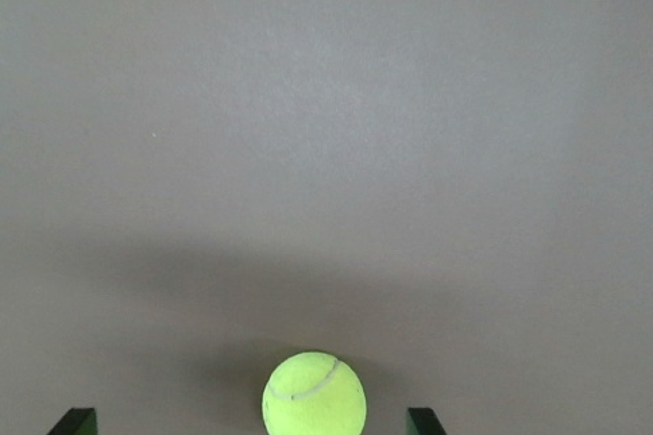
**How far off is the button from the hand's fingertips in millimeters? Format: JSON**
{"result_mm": null}

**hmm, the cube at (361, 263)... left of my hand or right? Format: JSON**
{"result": null}

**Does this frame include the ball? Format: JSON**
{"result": true}

